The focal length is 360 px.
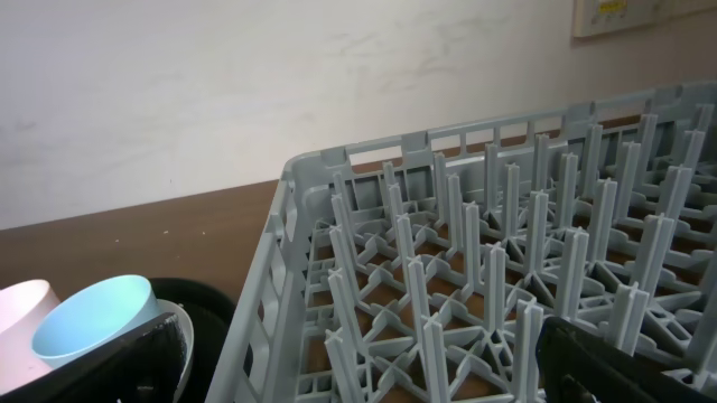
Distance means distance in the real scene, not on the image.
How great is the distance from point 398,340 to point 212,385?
0.470 feet

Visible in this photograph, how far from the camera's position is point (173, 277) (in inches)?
17.26

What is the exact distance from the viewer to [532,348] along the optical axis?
8.31 inches

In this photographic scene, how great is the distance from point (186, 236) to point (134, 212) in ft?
0.610

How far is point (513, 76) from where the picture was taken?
0.574 m

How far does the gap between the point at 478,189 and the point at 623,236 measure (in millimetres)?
156

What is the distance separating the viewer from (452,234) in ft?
1.167

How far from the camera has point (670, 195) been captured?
1.088 feet

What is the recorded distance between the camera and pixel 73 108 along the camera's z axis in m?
0.578

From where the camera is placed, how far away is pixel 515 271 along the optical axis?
0.326 meters

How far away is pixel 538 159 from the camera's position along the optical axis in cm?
38.5

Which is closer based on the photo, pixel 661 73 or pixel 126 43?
pixel 126 43

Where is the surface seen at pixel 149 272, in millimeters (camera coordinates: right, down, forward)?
(-262, 92, 459)

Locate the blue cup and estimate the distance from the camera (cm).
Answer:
[95,319], 28.1 cm

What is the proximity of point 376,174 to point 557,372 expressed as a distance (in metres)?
0.361

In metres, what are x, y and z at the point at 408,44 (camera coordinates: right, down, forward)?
(0.080, -0.236, 0.547)

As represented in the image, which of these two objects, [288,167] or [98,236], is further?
[98,236]

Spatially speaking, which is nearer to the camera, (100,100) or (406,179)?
(406,179)
